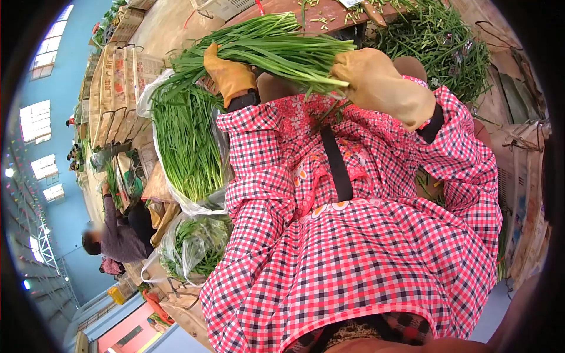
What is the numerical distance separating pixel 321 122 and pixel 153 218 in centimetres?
122.3

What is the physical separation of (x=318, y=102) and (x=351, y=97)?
26.8 centimetres

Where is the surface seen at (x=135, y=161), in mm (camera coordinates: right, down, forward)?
(-1148, -153, 1075)

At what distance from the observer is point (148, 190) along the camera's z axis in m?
1.05

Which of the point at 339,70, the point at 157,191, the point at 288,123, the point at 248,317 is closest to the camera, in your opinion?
the point at 248,317

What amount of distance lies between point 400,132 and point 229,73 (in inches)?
14.27

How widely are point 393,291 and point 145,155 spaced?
159.5 cm

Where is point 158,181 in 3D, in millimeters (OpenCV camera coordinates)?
(-773, 6, 945)

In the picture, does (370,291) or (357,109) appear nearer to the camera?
(370,291)

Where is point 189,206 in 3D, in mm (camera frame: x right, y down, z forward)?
(-350, 99, 622)

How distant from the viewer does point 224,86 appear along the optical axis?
0.854 ft

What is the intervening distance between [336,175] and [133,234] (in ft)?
5.33

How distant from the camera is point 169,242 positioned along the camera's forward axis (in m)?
0.74

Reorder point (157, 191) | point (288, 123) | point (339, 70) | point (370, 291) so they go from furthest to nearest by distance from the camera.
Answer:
point (157, 191) → point (288, 123) → point (339, 70) → point (370, 291)

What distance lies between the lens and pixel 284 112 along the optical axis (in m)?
0.39

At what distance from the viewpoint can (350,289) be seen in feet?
0.42

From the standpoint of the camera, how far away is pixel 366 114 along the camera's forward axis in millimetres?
366

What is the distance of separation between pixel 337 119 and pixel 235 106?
13.03 inches

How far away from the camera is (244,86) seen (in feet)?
0.85

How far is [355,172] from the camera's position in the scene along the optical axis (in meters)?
0.31

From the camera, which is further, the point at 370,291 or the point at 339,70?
the point at 339,70

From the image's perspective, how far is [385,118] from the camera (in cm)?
32.6
